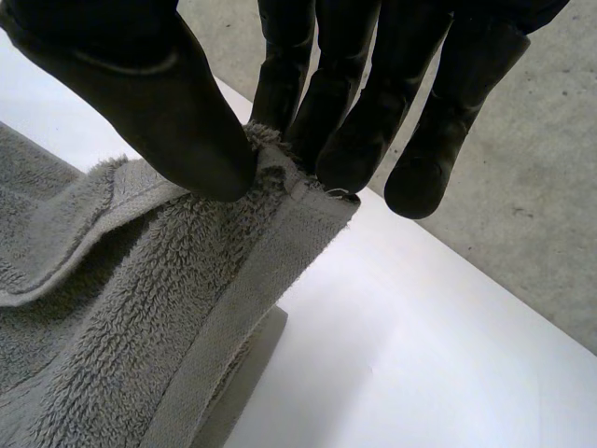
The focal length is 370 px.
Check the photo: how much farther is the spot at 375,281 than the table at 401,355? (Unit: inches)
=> Along the optical axis, the spot at 375,281 is offset behind the table at 401,355 by 3.4 inches.
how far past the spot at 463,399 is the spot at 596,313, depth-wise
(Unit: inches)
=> Along the optical axis, the spot at 596,313 is offset behind the spot at 463,399 by 7.9 inches.
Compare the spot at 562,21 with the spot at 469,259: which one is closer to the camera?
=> From the camera's viewpoint, the closer of the spot at 562,21 and the spot at 469,259 is the spot at 562,21.
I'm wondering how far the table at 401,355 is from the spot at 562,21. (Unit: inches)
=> Measured in 3D, the distance from the spot at 562,21 to the table at 401,355 is 18.0 inches.
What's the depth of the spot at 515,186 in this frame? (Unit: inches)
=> The spot at 515,186 is at a depth of 20.6 inches.
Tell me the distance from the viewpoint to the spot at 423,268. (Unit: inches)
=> The camera is separated from the spot at 423,268 by 19.1 inches.
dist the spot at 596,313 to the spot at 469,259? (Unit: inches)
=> distance from the spot at 596,313 to the spot at 469,259 is roughly 6.9 inches
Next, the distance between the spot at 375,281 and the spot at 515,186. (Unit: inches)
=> From the spot at 375,281 to the spot at 515,186 it is 11.0 inches.
